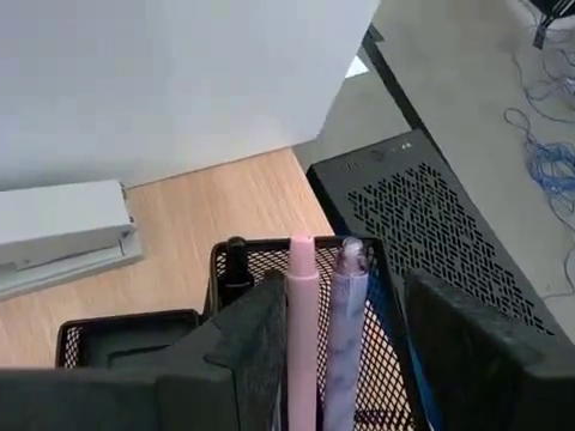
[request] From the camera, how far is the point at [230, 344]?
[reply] ~6.4 cm
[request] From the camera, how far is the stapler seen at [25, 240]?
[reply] ~15.3 cm
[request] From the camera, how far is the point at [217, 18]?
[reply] ~13.8 cm
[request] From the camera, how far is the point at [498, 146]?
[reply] ~155.0 cm
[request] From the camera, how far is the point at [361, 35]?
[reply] ~17.8 cm
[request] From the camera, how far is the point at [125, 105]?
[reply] ~15.6 cm
